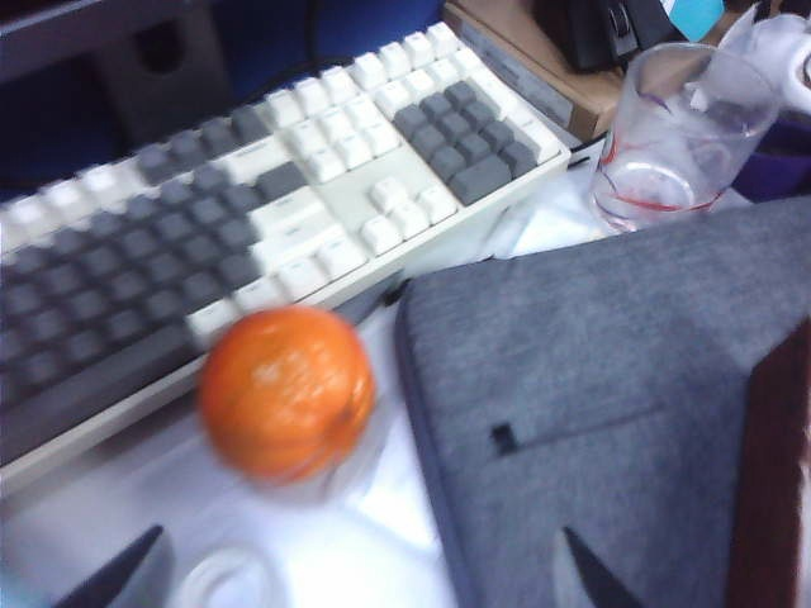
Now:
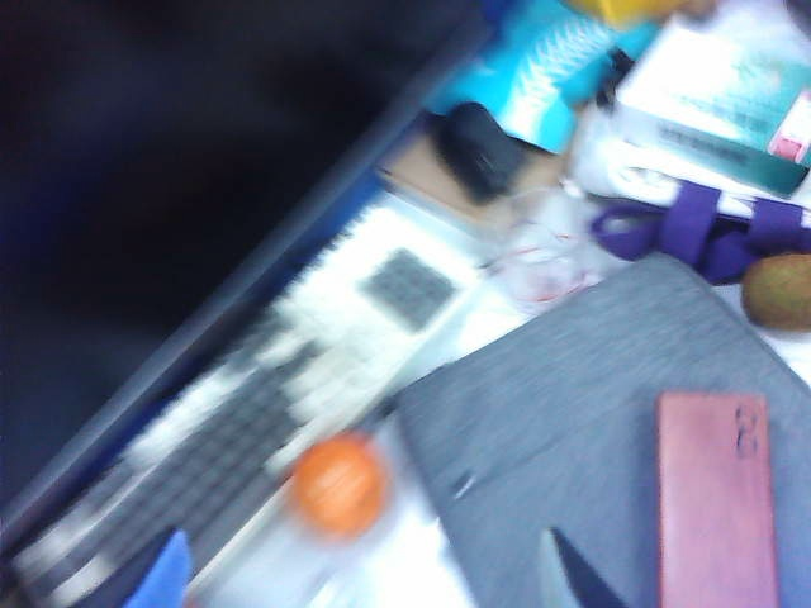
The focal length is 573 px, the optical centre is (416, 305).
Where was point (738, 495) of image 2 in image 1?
out of view
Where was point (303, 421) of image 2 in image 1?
[272, 269]
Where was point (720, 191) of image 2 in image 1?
out of view
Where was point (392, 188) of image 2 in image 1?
[459, 24]
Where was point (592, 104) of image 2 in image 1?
[749, 4]
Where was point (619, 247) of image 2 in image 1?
[756, 180]
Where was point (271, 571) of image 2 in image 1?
[144, 488]
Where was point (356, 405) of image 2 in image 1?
[358, 271]
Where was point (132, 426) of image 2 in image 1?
out of view
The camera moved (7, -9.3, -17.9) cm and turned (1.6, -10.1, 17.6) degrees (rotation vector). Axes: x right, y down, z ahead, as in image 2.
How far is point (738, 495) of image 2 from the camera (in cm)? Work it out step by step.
Same point in image 1: out of view, so can't triangulate
Estimated depth: about 34.2 cm
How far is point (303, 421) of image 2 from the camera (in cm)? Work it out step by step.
Same point in image 1: (272, 269)
Lens distortion: small
With the camera's turn undone = (272, 269) rotated by (-1.6, 10.1, -17.6) degrees = (373, 314)
Parallax in y = 314 - 421 = -107 px
Pixels from centre = 314 - 305 = 9 px
Depth = (focal length * move down - pixels from centre * move ahead) / parallax = (573 * (-9.3) - 9 * (-17.9)) / (-107) = (-5328.9 - (-161.1)) / (-107) = -5167.8 / (-107) = 48.3 cm
